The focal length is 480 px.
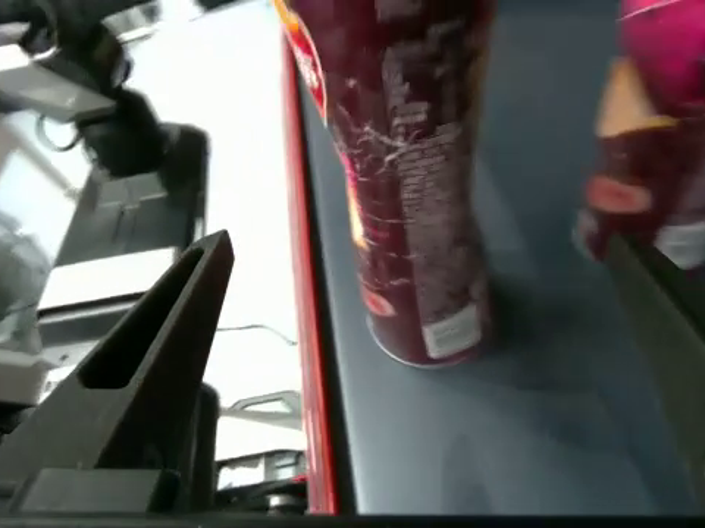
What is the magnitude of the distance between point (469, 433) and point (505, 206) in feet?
0.451

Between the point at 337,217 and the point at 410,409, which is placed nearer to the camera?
the point at 410,409

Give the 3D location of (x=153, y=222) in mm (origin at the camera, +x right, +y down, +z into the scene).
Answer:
(-208, -44, 524)

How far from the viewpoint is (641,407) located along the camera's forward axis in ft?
0.659

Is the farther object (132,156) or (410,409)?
(132,156)

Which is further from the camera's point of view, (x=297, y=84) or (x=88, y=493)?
(x=297, y=84)

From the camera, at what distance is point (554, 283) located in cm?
24.5

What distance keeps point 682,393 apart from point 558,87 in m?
0.305

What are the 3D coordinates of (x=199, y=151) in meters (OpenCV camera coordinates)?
(-0.181, -0.135, 0.590)

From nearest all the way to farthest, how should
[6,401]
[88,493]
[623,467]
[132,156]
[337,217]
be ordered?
[88,493]
[623,467]
[337,217]
[6,401]
[132,156]

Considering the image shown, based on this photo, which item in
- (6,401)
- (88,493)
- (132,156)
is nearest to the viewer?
(88,493)

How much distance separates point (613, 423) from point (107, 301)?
1.435ft

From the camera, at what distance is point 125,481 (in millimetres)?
65

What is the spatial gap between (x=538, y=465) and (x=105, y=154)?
0.524m

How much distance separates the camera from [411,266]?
7.01 inches

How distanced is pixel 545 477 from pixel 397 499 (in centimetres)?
6.2

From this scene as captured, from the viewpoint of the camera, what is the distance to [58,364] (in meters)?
0.469

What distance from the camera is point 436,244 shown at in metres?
0.171

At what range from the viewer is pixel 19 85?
1.501ft

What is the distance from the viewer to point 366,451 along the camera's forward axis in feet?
0.710

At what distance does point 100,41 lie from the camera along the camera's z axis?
0.475 m

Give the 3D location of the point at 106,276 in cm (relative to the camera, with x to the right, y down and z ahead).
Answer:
(-23.8, 1.2, 48.7)

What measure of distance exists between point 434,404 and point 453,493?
0.039 meters
